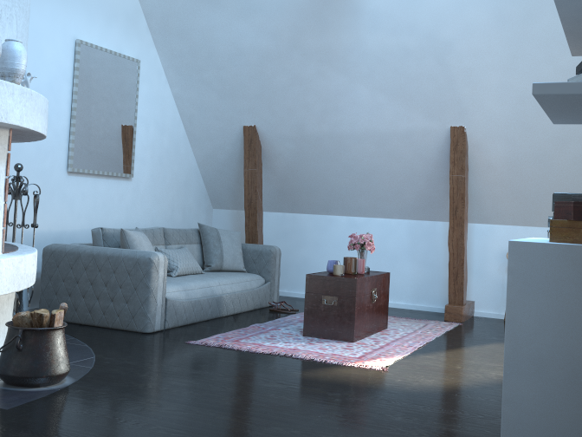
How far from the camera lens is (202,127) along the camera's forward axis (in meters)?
8.45

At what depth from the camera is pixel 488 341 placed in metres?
6.43

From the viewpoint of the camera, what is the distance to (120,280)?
5.90 meters

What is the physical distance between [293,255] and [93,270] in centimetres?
323

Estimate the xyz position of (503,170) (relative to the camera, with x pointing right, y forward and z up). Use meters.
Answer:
(2.06, 7.47, 0.47)

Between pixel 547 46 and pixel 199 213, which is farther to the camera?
pixel 199 213

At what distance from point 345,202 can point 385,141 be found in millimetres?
1005

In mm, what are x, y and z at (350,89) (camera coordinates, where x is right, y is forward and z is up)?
(579, 7447, 1255)

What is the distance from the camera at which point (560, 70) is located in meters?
6.59

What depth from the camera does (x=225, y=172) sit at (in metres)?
8.78

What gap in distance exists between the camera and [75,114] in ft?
22.2

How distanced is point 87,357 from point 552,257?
10.0 feet

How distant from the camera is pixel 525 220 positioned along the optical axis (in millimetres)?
7777

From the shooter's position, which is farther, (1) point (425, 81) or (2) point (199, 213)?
(2) point (199, 213)

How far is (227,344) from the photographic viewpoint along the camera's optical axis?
548 cm

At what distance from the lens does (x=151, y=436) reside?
3320mm

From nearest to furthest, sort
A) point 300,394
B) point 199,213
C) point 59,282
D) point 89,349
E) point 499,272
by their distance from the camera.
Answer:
point 300,394, point 89,349, point 59,282, point 499,272, point 199,213

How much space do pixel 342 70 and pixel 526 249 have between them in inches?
180

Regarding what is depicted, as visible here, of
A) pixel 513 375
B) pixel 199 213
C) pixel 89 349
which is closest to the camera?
pixel 513 375

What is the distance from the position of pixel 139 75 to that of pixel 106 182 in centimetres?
117

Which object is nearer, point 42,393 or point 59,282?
point 42,393

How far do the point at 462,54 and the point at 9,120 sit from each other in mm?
4193

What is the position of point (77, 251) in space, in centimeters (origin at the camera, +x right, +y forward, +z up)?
(-170, 610, -26)
